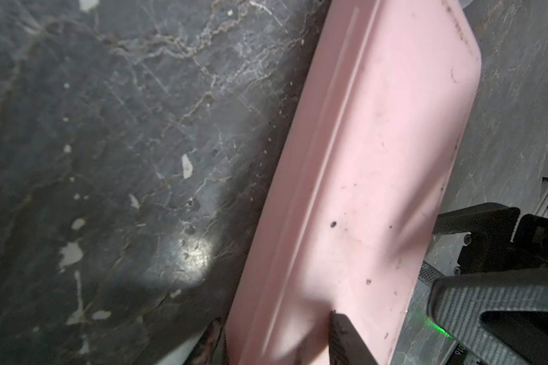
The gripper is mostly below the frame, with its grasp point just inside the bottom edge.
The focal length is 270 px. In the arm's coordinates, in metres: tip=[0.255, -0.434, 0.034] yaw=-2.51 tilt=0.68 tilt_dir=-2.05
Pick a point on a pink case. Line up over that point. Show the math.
Pink case: pixel (361, 176)
Spot straight below the gripper: (277, 339)
Offset right in the image ≈ 0.028 m
Offset up in the image ≈ 0.052 m
Image right, in the arm's axes = (cos(yaw), sin(yaw)) = (cos(-2.51), sin(-2.51)) = (-0.807, -0.590)
Image up, in the arm's axes = (-sin(yaw), cos(yaw)) = (0.590, -0.807)
Move = offset right × image right + offset up × image up = 0.028 × (-0.807, -0.590) + 0.052 × (0.590, -0.807) = (0.008, -0.058) m
New position = tip + move = (0.255, -0.434) + (0.008, -0.058) = (0.263, -0.492) m
Distance to move = √(0.008² + (-0.058)²) = 0.059 m
Already lined up (within 0.02 m)? 0.059 ≥ 0.02, so no
